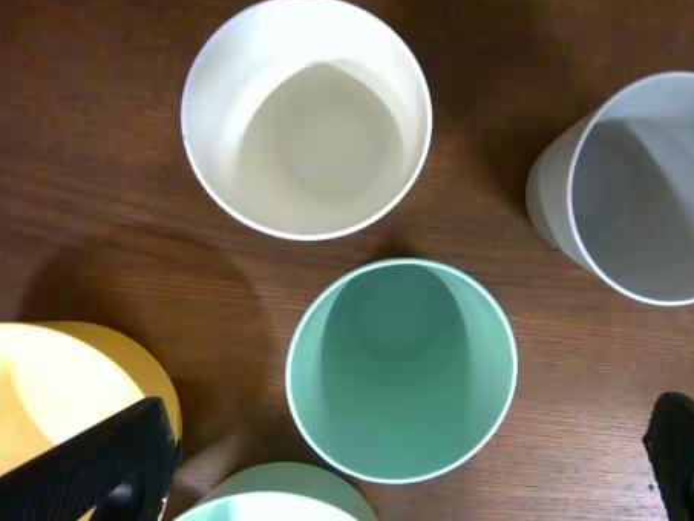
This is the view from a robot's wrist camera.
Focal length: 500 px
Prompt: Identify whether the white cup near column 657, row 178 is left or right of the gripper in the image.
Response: right

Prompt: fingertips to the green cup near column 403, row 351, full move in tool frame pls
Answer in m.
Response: left by 0.006 meters / down by 0.084 meters / forward by 0.129 meters

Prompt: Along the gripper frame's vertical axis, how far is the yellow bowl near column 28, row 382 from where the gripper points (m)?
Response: down by 0.092 meters

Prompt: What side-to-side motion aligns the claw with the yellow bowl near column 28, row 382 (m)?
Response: left by 0.188 meters

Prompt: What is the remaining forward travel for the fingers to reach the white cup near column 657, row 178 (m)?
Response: about 0.149 meters

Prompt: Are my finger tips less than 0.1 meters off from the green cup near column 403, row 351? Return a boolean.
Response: false

